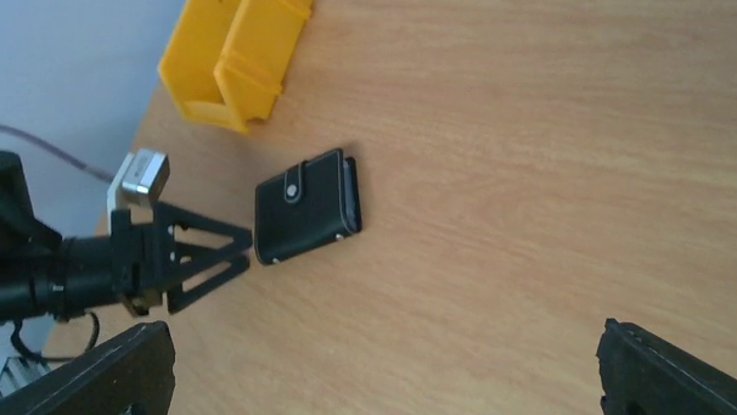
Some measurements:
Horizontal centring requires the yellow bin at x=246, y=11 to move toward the right.
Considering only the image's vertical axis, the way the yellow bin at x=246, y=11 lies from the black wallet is up.
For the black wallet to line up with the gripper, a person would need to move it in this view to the right.
